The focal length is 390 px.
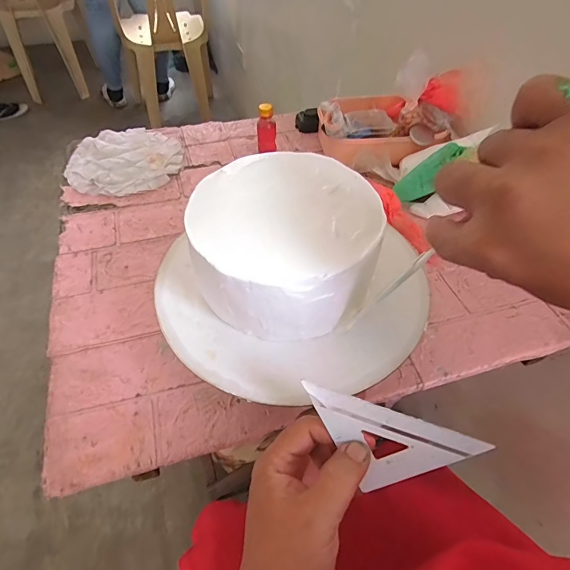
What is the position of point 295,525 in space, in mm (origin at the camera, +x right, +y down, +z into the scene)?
(6, 129, 210)

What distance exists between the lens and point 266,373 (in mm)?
299

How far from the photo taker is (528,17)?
0.586 metres

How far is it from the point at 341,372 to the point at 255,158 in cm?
19.4

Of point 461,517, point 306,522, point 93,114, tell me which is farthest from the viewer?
point 93,114

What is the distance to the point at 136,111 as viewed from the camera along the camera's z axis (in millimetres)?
2124

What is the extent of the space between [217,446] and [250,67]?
177.7cm

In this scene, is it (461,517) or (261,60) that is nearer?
(461,517)

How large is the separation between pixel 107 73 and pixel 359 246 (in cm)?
231.2

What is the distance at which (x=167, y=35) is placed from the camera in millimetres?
1649

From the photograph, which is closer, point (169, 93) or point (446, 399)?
point (446, 399)

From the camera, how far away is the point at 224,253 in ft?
0.888

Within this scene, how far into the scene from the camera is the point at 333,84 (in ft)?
3.499

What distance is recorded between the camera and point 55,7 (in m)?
1.952

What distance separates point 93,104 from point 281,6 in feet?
4.355

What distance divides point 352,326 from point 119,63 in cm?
226.0

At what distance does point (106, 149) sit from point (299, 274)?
546 millimetres

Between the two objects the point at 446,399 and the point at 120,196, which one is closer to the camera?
the point at 120,196

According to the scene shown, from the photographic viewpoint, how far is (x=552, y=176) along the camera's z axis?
14.7cm

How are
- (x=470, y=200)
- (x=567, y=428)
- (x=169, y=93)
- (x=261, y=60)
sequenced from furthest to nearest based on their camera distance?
(x=169, y=93) > (x=261, y=60) > (x=567, y=428) > (x=470, y=200)

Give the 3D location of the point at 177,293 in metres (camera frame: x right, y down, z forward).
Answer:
(-0.096, 0.008, 0.347)

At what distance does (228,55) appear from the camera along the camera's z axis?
2171 millimetres

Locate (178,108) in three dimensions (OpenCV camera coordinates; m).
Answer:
(-0.639, -1.060, 2.346)
